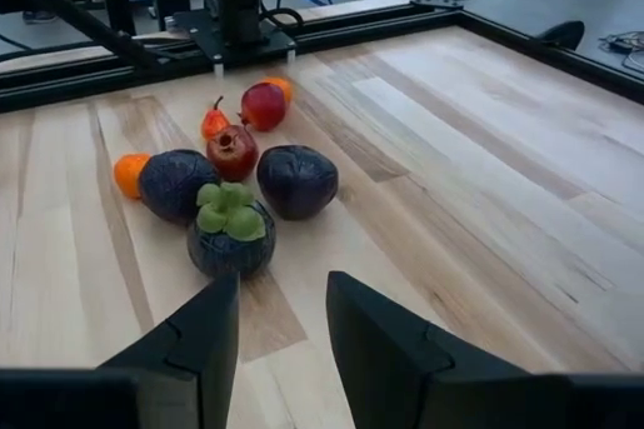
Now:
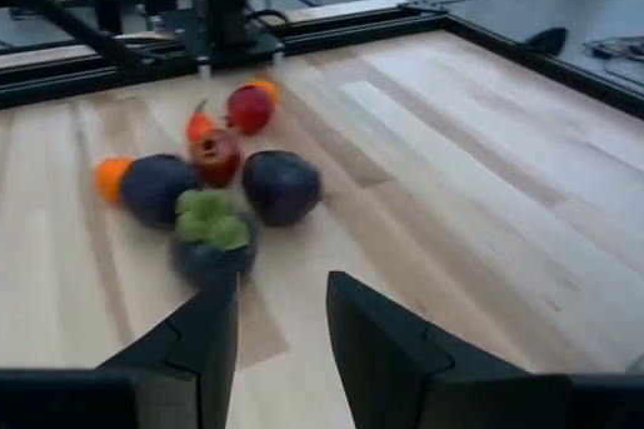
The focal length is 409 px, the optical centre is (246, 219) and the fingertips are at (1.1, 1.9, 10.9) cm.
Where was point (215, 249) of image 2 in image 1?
[235, 240]
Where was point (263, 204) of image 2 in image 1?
[279, 198]
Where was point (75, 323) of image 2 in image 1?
[99, 315]
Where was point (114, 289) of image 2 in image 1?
[135, 282]
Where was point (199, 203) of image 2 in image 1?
[219, 195]
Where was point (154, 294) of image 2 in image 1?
[174, 287]
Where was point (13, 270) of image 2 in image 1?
[37, 264]
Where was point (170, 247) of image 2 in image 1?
[189, 240]
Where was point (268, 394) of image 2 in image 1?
[287, 382]
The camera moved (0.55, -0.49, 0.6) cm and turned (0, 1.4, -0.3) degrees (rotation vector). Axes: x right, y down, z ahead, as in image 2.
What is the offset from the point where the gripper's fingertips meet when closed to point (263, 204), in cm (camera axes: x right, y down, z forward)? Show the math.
Match in image 1: (279, 198)
Lens distortion: small
With the camera's turn undone = (279, 198) rotated by (0, -1.4, 0.3) degrees = (269, 198)
Disparity in x = 269 - 263 = 6 px, too small to triangulate
Estimated depth: about 30.7 cm
Right of the camera = (x - centre x) * depth / focal length = (263 - 246) * 30.7 / 409 = 1.3 cm
Down from the camera = (y - centre y) * depth / focal length = (204 - 219) * 30.7 / 409 = -1.1 cm
Offset = (right, down, depth) - fingertips = (1.3, -1.1, 30.7) - (1.1, 1.9, 10.9) = (0.2, -3.0, 19.8) cm
Between the fingers? no
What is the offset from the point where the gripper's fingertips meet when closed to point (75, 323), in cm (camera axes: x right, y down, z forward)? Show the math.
Match in image 1: (99, 315)
Lens distortion: small
With the camera's turn undone = (99, 315) rotated by (0, -1.4, 0.3) degrees = (87, 315)
Disparity in x = 87 - 75 = 12 px
Pixels from centre = 87 - 246 = -159 px
Depth = (focal length * move right - pixels from centre * move ahead) / disparity = (409 * 0.55 - (-159) * 0.6) / 12 = (224.95 - (-95.4)) / 12 = 320.35 / 12 = 26.7 cm
Right of the camera = (x - centre x) * depth / focal length = (75 - 246) * 26.7 / 409 = -11.2 cm
Down from the camera = (y - centre y) * depth / focal length = (323 - 219) * 26.7 / 409 = 6.8 cm
Offset = (right, down, depth) - fingertips = (-11.2, 6.8, 26.7) - (1.1, 1.9, 10.9) = (-12.3, 4.9, 15.8) cm
Between the fingers? no
